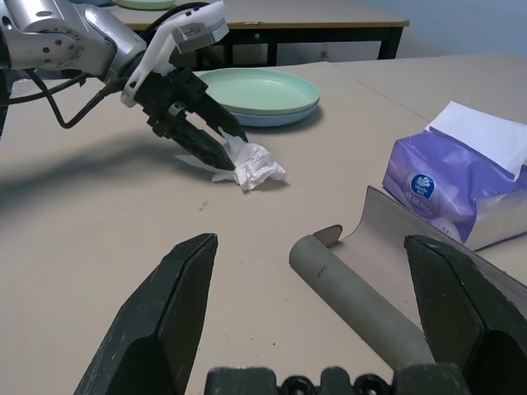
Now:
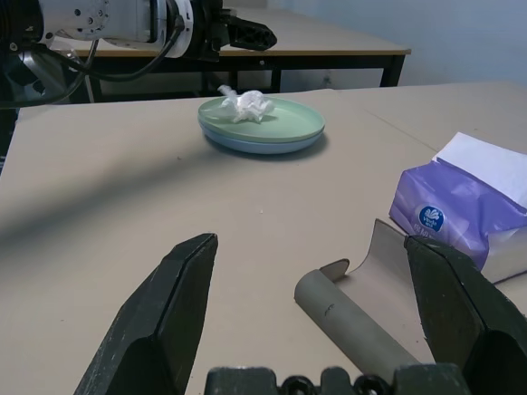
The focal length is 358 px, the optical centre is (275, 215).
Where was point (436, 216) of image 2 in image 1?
[427, 184]
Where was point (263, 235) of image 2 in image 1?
[259, 204]
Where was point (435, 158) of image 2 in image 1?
[428, 128]
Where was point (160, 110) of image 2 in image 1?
hidden
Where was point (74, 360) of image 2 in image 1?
[80, 319]
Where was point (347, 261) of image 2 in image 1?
[340, 227]
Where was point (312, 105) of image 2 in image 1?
[308, 78]
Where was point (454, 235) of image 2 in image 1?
[443, 201]
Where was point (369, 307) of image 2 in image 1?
[361, 270]
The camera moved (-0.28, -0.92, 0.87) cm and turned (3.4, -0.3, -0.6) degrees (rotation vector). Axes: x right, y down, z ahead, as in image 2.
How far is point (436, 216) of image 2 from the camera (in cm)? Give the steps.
Match in image 1: (427, 184)
Lens distortion: small
Corrected for the turn = (427, 184) rotated by (-3.4, 0.3, 0.6) degrees = (429, 207)
Parallax in y = 207 − 216 = -9 px, too small to triangulate
Depth by eye ≈ 32.0 cm
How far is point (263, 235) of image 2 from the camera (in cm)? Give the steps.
Match in image 1: (259, 204)
Lens distortion: small
Corrected for the turn = (259, 204) rotated by (-3.4, 0.3, 0.6) degrees = (261, 225)
Parallax in y = 225 − 235 = -10 px
Pixels from centre = 225 − 215 = 10 px
Depth = (focal length × move down − pixels from centre × move ahead) / parallax = (358 × (-0.92) − 10 × 0.87) / (-10) = (-329.36 − 8.7) / (-10) = -338.06 / (-10) = 33.8 cm
